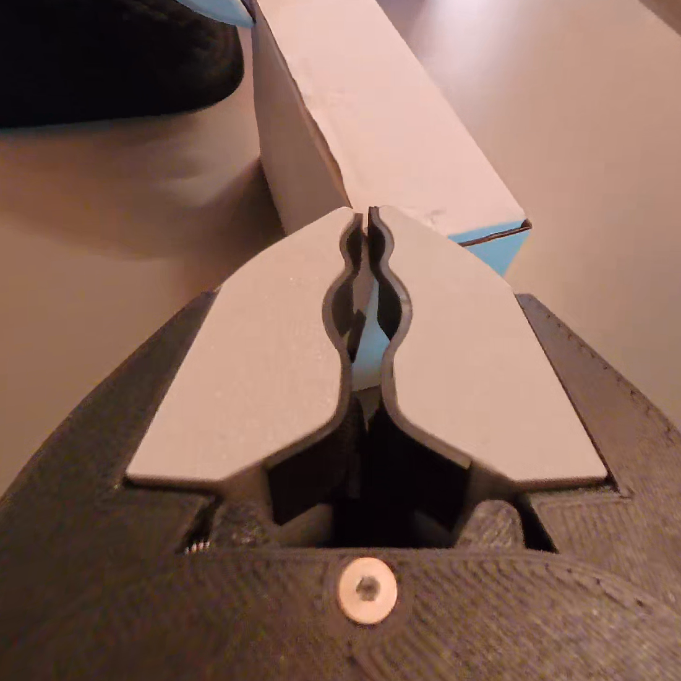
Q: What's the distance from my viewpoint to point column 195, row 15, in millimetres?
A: The distance between the lens and point column 195, row 15 is 310 millimetres.
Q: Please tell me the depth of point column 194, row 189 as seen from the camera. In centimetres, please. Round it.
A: From the lens, point column 194, row 189 is about 27 centimetres away.
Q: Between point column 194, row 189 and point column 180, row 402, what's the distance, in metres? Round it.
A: Taking depth into account, point column 194, row 189 and point column 180, row 402 are 0.22 metres apart.
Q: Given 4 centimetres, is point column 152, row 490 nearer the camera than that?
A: no
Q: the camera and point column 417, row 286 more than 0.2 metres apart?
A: no
